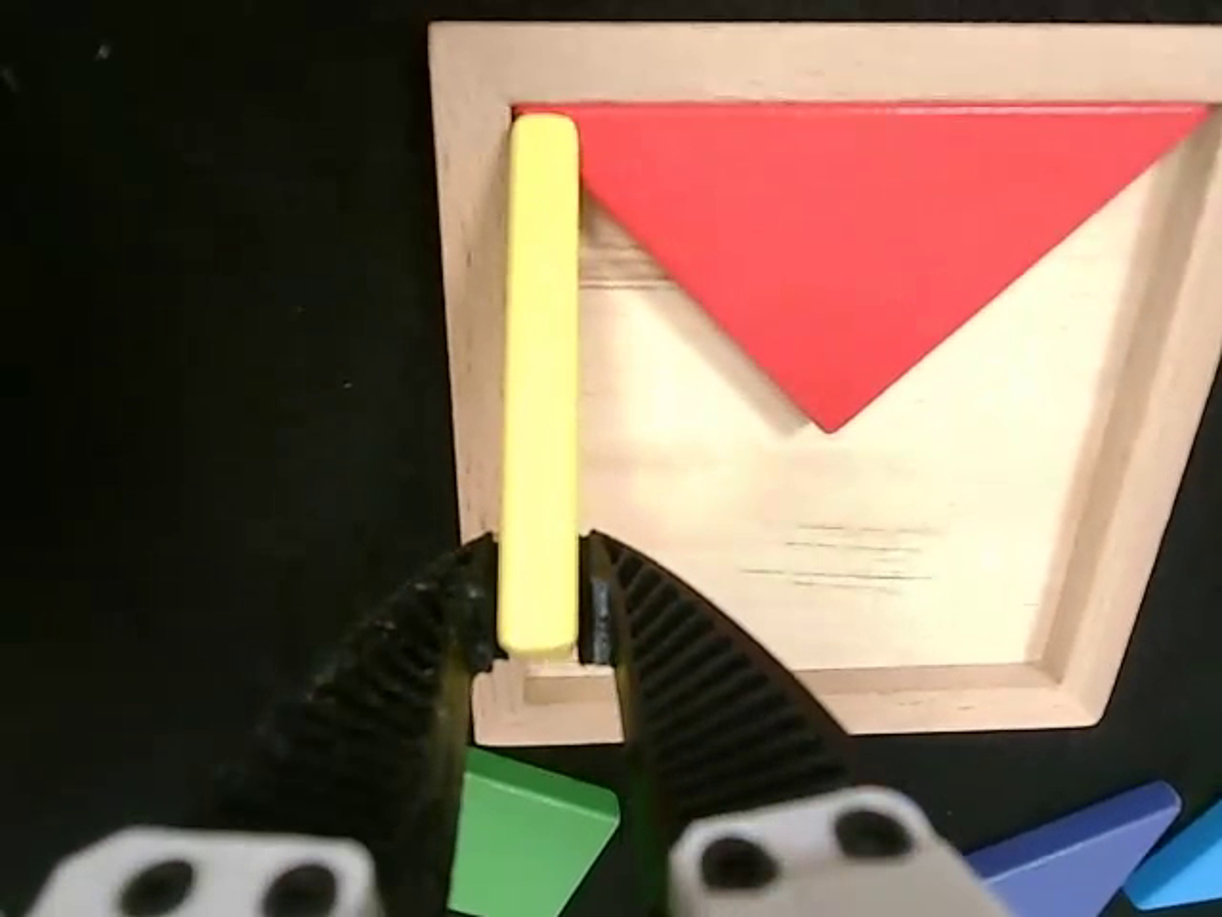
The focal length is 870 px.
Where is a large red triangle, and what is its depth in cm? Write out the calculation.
Position in the image: (860, 230)
Edge pixels: (863, 106), (863, 407)
Span in the image = 407 - 106 = 301 px
True span ≈ 4.5 cm
Depth = focal length · true span / span in the image = 870 · 4.5 / 301 = 13.0 cm
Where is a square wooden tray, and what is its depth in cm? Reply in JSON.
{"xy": [764, 58], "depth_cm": 11.9}
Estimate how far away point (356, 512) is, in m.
0.147
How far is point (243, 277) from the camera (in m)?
0.130
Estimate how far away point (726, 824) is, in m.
0.078
